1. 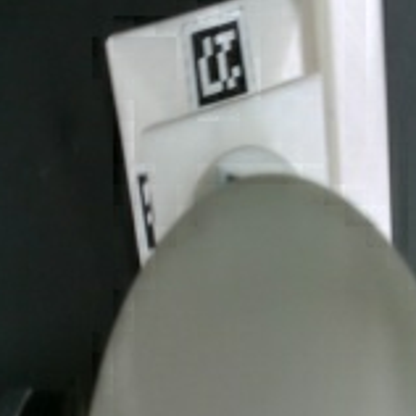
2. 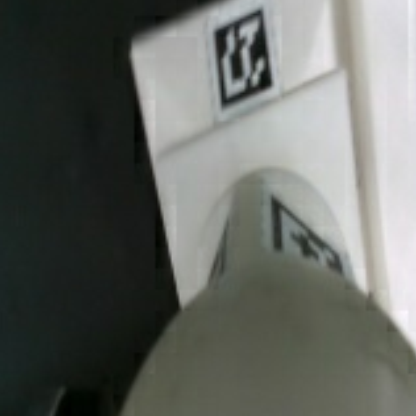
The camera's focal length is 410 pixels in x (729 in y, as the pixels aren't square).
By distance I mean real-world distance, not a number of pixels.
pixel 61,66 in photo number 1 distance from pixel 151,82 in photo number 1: 1.5 inches
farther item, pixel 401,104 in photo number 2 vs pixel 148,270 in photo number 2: Pixel 148,270 in photo number 2
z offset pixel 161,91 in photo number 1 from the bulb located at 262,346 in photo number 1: 4.1 inches
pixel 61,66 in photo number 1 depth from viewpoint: 7.0 inches
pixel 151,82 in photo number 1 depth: 6.6 inches
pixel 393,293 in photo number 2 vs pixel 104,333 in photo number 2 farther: Pixel 104,333 in photo number 2
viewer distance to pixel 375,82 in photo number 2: 5.6 inches
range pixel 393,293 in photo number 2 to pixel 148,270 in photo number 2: 4.1 inches
